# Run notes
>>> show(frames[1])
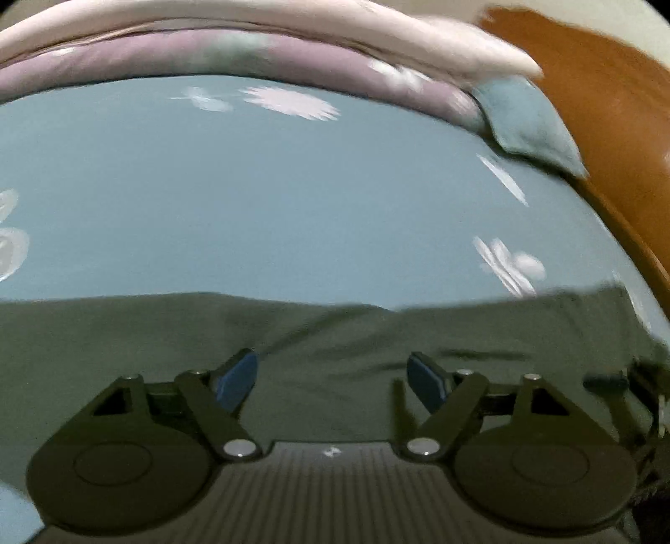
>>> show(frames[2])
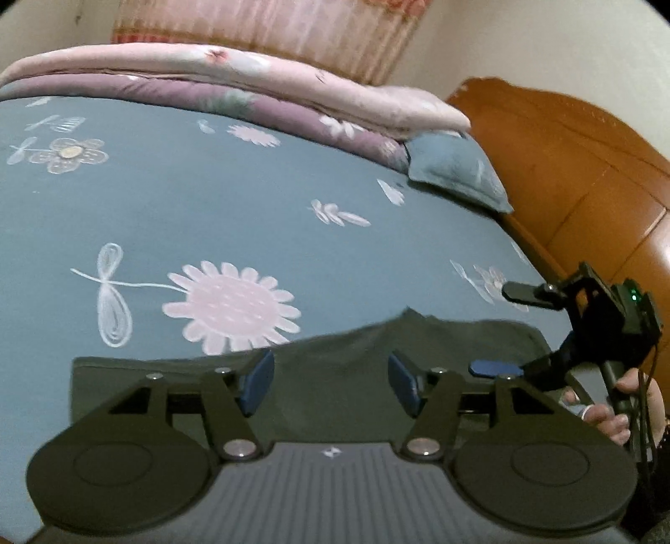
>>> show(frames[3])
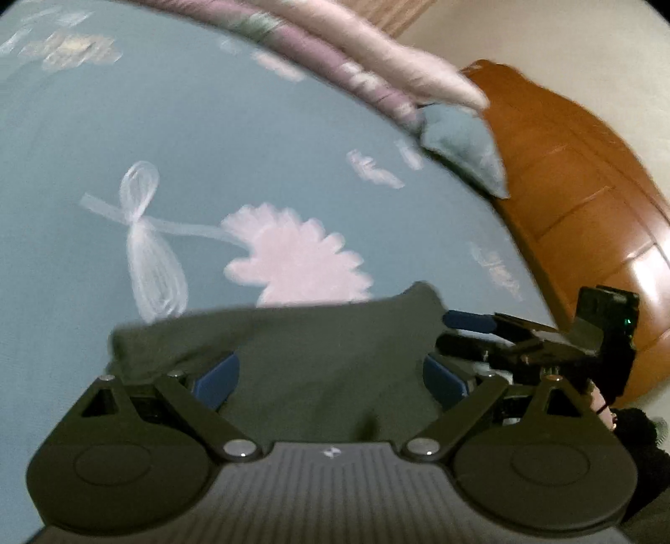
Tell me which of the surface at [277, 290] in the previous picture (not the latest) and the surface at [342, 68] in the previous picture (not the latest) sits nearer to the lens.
The surface at [277, 290] in the previous picture (not the latest).
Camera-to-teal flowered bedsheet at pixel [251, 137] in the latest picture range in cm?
Around 32.6 centimeters.
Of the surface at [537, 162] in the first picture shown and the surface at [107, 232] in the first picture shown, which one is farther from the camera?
The surface at [537, 162] in the first picture shown.
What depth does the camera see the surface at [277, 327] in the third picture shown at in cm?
Around 17.8 centimeters.
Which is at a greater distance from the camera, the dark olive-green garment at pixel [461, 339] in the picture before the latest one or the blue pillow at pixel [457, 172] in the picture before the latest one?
The blue pillow.
